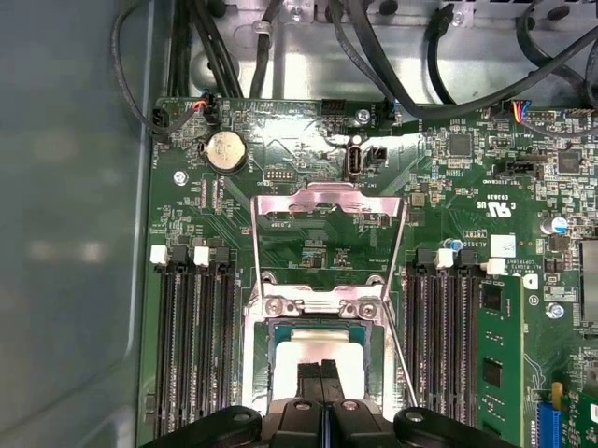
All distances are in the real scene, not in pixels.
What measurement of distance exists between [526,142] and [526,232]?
0.159 ft

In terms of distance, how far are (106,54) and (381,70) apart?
0.372 ft

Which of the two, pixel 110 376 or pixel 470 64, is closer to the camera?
pixel 110 376

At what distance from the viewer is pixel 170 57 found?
0.21 metres

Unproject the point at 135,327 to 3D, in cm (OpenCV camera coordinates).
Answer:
(-8.0, 4.9, 18.2)

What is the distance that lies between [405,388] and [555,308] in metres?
0.09

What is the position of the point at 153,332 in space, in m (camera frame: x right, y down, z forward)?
(-0.072, 0.053, 0.186)

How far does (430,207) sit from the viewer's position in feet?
0.63

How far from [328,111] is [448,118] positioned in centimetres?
6.4

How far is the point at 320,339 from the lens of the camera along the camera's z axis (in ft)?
0.59

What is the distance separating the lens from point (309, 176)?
0.19 meters

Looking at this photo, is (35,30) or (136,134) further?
(136,134)

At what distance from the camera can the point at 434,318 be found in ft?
0.61

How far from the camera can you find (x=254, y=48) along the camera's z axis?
21.7 centimetres

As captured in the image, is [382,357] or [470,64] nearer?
[382,357]

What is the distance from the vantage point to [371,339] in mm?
185

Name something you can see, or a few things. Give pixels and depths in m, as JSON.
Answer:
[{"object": "lever", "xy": [406, 373], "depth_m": 0.184}, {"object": "cpu cover", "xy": [327, 198], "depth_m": 0.145}]

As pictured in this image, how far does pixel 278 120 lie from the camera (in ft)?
0.64
